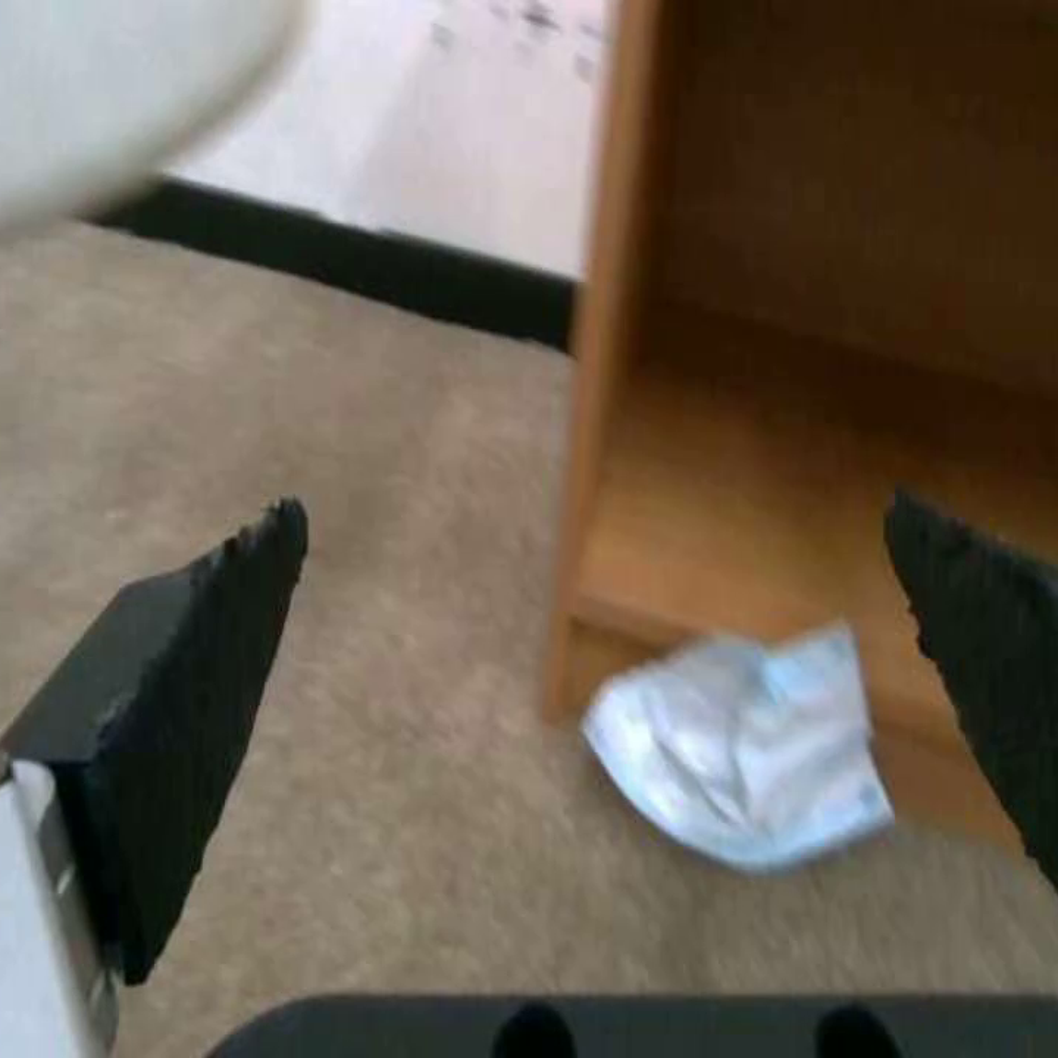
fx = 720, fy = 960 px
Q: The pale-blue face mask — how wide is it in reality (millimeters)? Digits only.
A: 121
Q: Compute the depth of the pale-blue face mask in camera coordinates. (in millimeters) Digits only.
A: 346
